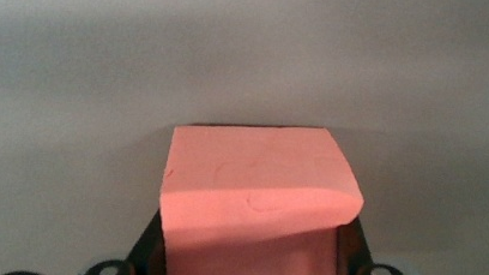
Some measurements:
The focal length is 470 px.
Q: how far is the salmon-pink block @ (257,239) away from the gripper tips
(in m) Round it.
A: 0.03 meters
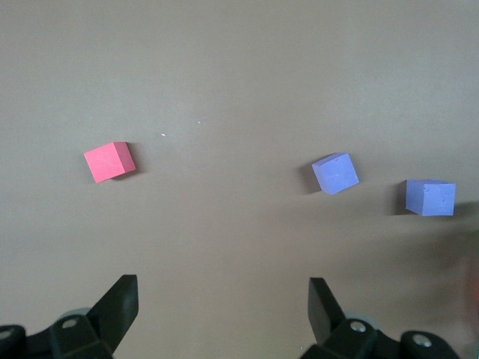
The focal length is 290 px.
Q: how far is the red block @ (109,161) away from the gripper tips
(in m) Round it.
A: 0.45 meters
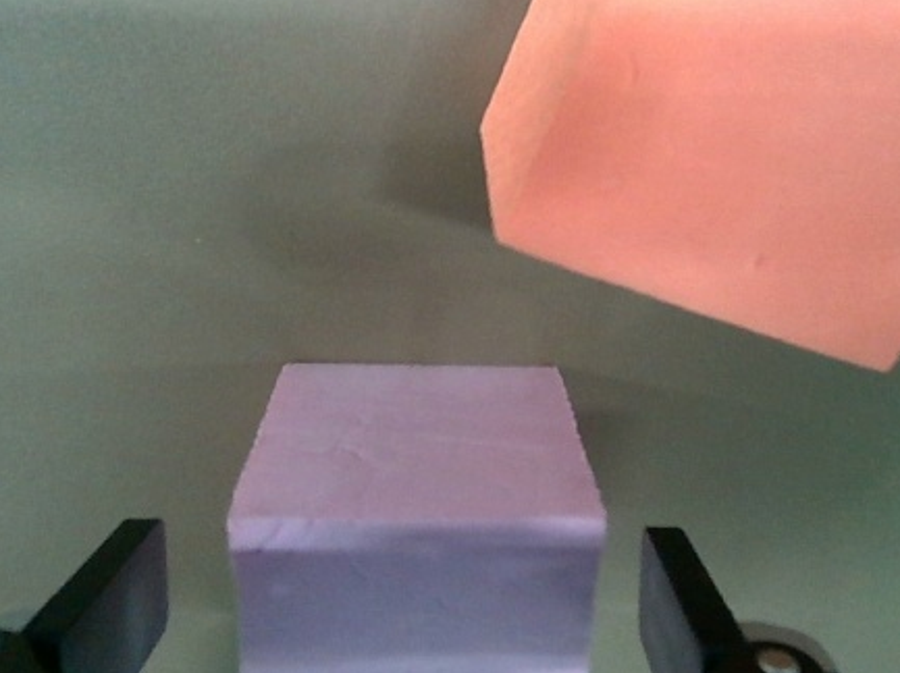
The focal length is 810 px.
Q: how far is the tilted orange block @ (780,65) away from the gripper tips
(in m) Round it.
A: 0.12 meters
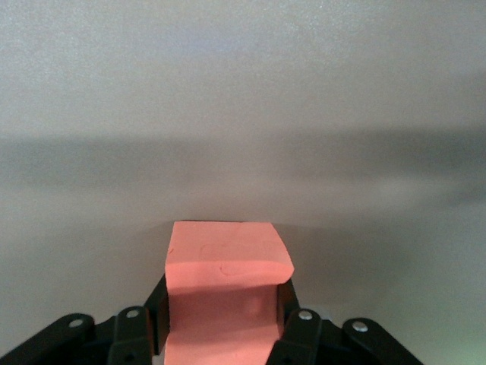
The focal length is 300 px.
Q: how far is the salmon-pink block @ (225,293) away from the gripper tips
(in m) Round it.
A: 0.03 meters
